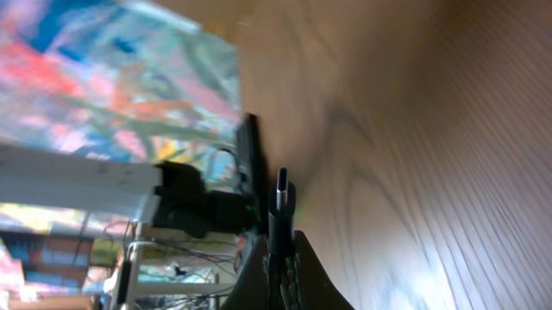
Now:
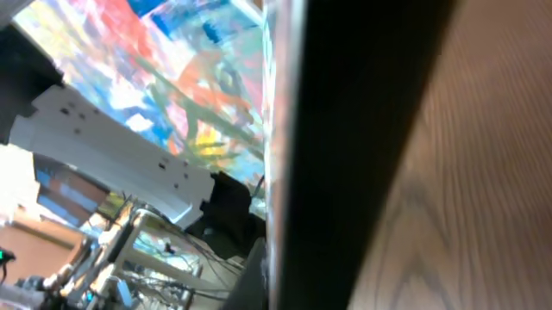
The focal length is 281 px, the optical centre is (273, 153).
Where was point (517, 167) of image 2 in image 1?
[401, 52]
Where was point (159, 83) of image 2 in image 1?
[97, 115]
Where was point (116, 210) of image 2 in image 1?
[111, 256]
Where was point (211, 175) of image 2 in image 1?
[157, 165]
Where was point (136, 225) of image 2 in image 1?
[133, 259]
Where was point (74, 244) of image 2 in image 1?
[84, 307]
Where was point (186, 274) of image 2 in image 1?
[204, 285]
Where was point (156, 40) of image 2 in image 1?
[71, 71]
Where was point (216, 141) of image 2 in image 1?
[177, 150]
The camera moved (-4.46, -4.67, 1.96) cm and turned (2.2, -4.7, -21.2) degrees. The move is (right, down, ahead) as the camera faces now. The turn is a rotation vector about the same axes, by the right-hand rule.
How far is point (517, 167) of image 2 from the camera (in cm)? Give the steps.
Same point in image 1: (401, 52)
Lens distortion: small
With the camera's turn undone = (401, 52) rotated by (-2.2, 4.7, 21.2) degrees = (456, 118)
Parallax in x = 456 − 517 = -61 px
Pixels from centre = 456 − 273 = 183 px
Depth = (focal length × move right − pixels from centre × move ahead) / parallax = (281 × (-4.46) − 183 × 1.96) / (-61) = (-1253.26 − 358.68) / (-61) = -1611.94 / (-61) = 26.4 cm
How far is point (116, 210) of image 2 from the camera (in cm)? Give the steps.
Same point in image 1: (111, 256)
Lens distortion: small
With the camera's turn undone = (111, 256) rotated by (-2.2, 4.7, 21.2) degrees = (112, 204)
Parallax in y = 204 − 210 = -6 px, too small to triangulate
Depth ≈ 193.4 cm
